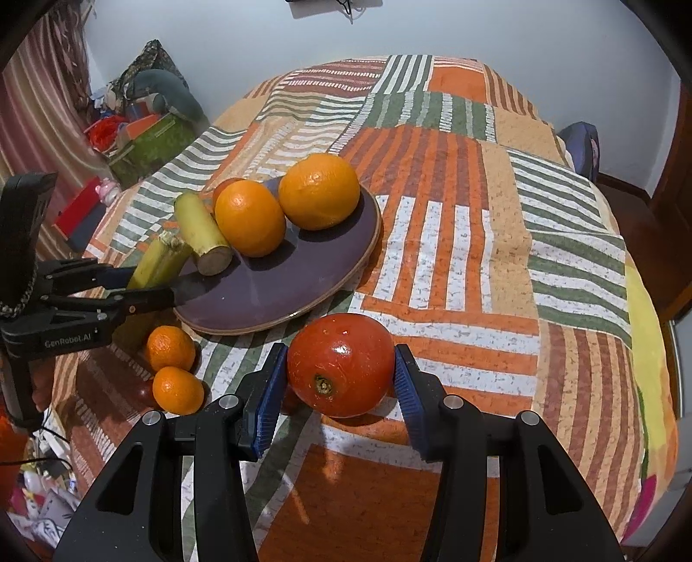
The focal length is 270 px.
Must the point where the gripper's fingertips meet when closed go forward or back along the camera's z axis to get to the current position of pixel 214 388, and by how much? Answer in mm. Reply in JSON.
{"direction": "forward", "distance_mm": 21}

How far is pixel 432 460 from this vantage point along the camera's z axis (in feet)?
0.203

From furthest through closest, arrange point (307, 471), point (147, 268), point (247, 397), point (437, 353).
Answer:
point (147, 268) → point (437, 353) → point (307, 471) → point (247, 397)

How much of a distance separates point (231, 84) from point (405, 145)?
1.404m

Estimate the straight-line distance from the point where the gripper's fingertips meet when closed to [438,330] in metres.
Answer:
0.060

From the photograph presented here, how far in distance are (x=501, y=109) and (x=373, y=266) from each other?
0.388m

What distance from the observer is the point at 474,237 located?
0.174 metres

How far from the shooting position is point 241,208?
0.175 meters

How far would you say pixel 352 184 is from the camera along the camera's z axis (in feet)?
0.629

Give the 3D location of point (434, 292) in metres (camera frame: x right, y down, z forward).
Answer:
(0.064, 0.004, 0.170)

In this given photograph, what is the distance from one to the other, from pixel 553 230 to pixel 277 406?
249mm

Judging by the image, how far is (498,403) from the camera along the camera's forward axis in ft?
0.381

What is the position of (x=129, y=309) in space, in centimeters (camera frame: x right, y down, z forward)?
(-14.2, 1.5, 14.1)

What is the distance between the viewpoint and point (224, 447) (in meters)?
0.057

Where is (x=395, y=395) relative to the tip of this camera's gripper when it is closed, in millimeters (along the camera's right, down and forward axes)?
(29, 21, 1)

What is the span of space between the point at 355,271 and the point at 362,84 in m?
0.466

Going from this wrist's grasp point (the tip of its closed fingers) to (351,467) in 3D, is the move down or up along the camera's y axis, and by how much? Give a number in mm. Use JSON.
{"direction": "down", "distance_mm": 52}

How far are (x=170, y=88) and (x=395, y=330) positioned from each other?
169.2cm

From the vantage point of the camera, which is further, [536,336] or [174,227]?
[174,227]

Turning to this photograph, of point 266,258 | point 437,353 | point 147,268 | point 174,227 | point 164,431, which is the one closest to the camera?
point 164,431

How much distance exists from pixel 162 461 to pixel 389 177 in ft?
0.859

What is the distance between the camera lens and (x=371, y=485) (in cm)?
10.2

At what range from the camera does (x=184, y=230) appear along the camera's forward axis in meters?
0.215

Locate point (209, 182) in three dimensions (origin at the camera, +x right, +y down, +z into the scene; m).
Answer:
(-0.193, -0.155, 0.344)

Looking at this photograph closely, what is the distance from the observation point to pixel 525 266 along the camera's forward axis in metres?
0.166

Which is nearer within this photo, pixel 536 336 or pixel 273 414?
pixel 273 414

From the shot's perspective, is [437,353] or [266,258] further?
[266,258]
